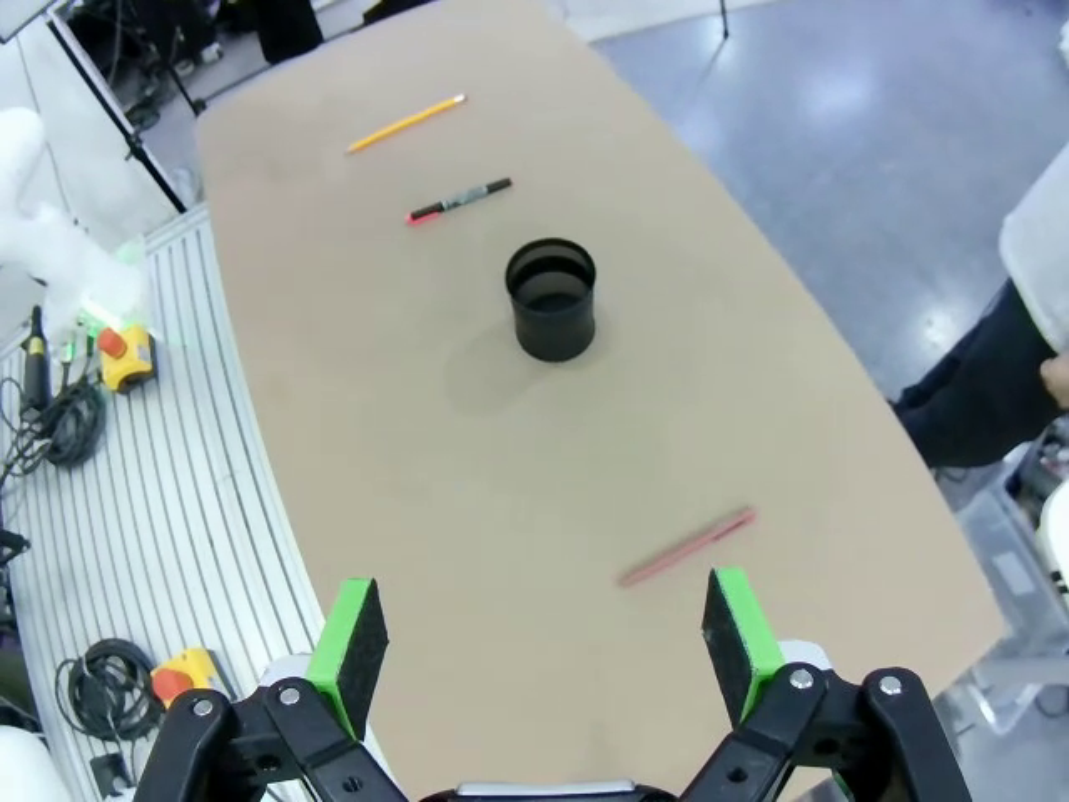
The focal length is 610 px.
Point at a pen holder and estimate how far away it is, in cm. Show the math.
Position in the image: (552, 274)
Endpoints: (550, 239), (550, 361)
Apparent span = 361 − 239 = 122 px
Physical span ≈ 11.9 cm
Distance from the camera = focal length × physical span ÷ apparent span = 610 × 11.9 ÷ 122 = 59.5 cm
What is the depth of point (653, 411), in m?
0.584
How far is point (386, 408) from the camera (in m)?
0.608
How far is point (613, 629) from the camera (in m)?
0.515
